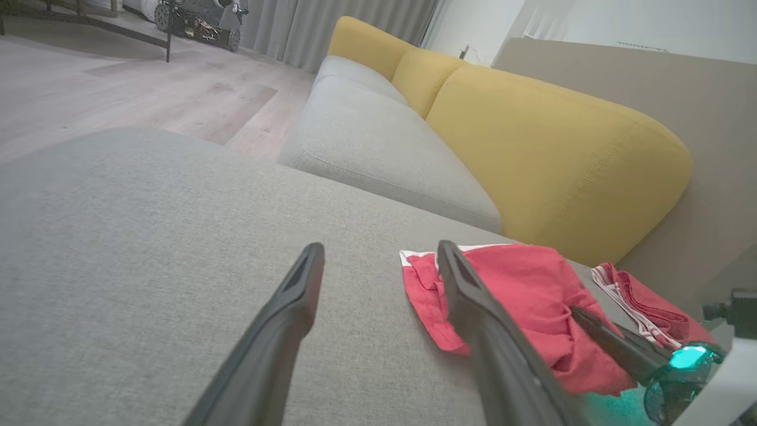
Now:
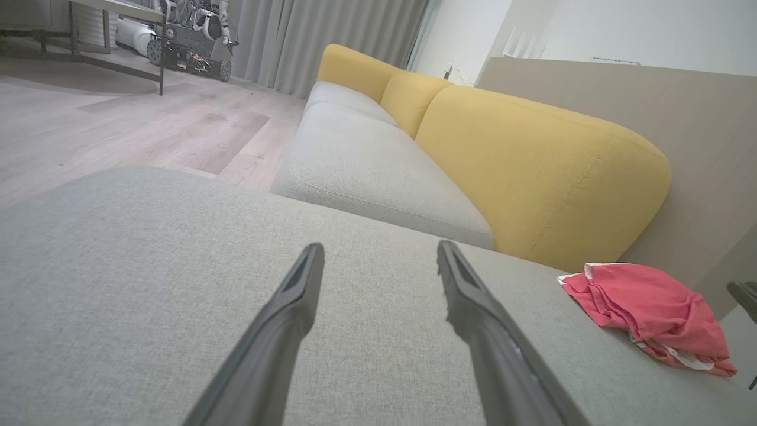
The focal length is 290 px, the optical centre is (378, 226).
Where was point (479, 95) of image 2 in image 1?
[496, 76]
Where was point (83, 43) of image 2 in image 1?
[89, 5]
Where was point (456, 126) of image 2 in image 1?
[470, 108]
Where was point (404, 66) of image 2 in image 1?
[419, 43]
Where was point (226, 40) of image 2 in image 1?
[235, 8]
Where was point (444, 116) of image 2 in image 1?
[458, 96]
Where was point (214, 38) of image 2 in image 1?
[223, 5]
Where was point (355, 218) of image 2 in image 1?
[363, 193]
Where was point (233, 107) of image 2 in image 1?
[241, 78]
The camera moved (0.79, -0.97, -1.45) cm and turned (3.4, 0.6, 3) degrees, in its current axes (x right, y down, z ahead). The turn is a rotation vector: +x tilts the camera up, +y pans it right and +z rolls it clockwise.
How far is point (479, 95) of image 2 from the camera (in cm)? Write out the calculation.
In image 1: (496, 76)
Lens distortion: small
Without the rotation = (496, 76) rotated by (-3.4, -0.6, -3) degrees = (482, 92)
Shift in x = 482 - 479 = 3 px, too small to triangulate
Depth: about 115.6 cm
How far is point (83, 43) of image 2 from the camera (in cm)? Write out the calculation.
In image 1: (89, 5)
Lens distortion: too large to triangulate
Depth: about 198.6 cm
